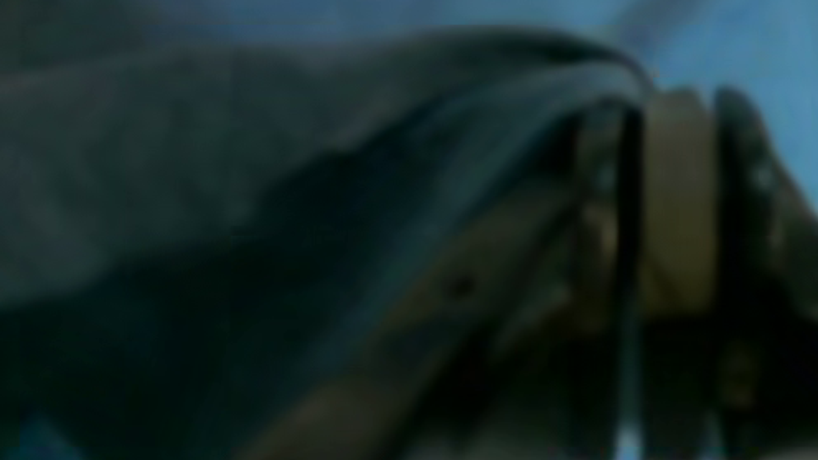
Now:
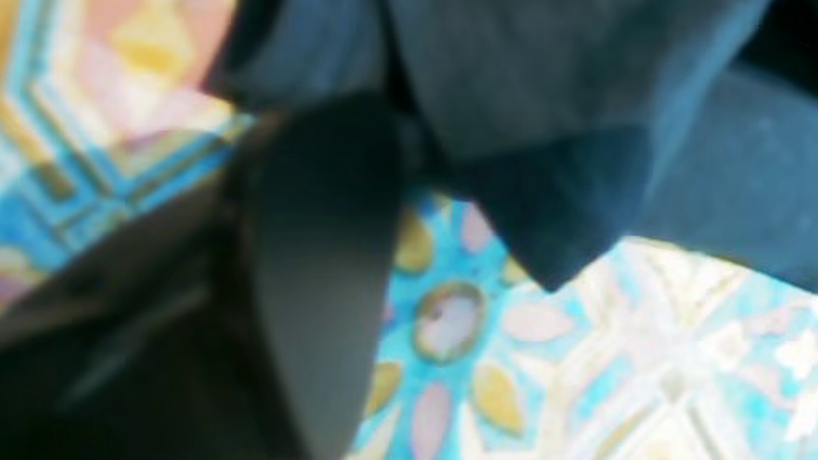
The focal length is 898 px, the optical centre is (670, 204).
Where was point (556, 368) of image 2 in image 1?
out of view
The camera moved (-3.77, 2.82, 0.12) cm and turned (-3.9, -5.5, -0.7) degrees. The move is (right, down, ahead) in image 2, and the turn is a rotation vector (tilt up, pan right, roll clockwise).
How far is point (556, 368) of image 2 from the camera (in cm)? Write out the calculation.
Match in image 1: out of view, so can't triangulate
Depth by eye ≈ 19.6 cm
